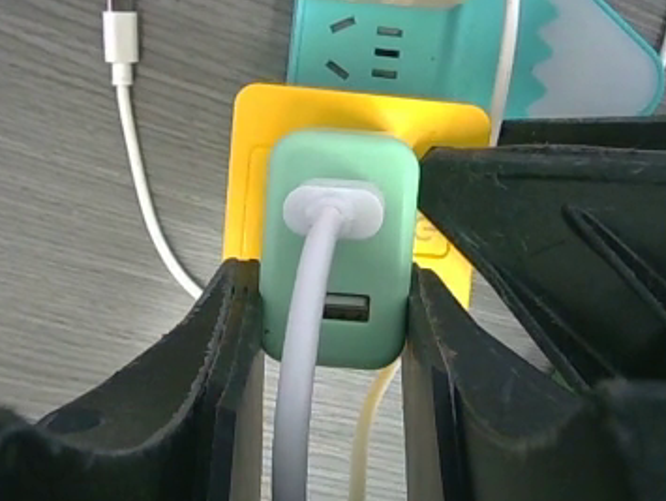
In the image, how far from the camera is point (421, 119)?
0.164 metres

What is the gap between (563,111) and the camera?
221 mm

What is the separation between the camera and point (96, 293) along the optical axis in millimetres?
252

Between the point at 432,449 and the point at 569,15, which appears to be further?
the point at 569,15

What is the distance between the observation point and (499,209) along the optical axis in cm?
15.3

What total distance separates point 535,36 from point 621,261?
101 millimetres

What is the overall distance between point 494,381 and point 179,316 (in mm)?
188

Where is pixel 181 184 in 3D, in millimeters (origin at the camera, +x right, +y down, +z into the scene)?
(-51, -22, 248)

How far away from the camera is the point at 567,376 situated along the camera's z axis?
0.150 meters

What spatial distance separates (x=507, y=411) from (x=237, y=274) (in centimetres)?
7.0

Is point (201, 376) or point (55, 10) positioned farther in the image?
point (55, 10)

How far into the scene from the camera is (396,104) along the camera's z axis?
163 mm

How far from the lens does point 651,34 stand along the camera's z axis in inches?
10.61

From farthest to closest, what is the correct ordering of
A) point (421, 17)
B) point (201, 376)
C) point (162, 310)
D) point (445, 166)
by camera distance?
point (162, 310), point (421, 17), point (445, 166), point (201, 376)

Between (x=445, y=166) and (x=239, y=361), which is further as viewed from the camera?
(x=445, y=166)

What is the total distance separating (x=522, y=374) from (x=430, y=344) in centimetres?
1.5

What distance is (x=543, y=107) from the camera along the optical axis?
8.68 inches

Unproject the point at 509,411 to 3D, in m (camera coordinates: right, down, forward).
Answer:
(0.018, 0.016, 0.076)

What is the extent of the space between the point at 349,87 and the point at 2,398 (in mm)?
157

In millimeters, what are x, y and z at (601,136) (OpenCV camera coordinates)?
(66, -28, 178)

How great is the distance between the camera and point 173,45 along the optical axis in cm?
23.6

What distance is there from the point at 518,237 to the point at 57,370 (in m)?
0.173

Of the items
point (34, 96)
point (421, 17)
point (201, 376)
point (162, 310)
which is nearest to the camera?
point (201, 376)
